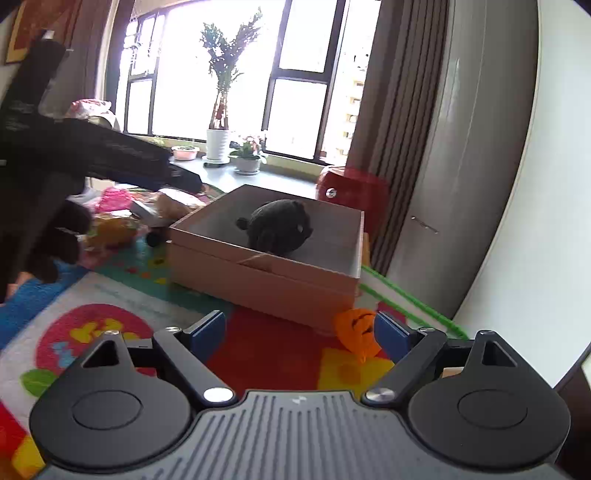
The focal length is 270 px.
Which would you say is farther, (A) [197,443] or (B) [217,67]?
(B) [217,67]

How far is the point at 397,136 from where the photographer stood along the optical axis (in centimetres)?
99.9

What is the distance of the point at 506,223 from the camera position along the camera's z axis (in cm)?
51.2

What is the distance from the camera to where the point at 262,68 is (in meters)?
2.74

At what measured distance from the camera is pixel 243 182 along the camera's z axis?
8.404 ft

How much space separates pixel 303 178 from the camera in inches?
117.54

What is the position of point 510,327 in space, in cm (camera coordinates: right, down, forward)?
(40.8, 15.2, 39.5)

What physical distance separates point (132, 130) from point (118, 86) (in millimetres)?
2141

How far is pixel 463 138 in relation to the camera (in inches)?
26.97

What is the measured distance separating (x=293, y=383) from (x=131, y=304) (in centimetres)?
18.2

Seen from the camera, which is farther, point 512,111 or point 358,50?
point 358,50

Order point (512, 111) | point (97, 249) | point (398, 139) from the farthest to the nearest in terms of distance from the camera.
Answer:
point (398, 139), point (512, 111), point (97, 249)

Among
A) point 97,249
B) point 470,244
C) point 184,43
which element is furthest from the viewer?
point 184,43

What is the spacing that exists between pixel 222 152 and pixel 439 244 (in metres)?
2.69

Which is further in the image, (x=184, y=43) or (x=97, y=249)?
(x=184, y=43)

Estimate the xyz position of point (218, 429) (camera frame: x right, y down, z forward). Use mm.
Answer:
(-16, 35, 43)

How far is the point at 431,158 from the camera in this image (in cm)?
81.1

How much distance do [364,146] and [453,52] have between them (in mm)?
558

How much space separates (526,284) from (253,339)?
489 millimetres

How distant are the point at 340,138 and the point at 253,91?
1.21 meters

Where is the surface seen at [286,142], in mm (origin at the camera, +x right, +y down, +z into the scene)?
(-151, -1270, 3115)

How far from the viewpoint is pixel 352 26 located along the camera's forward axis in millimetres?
2253

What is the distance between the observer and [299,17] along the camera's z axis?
7.655 feet
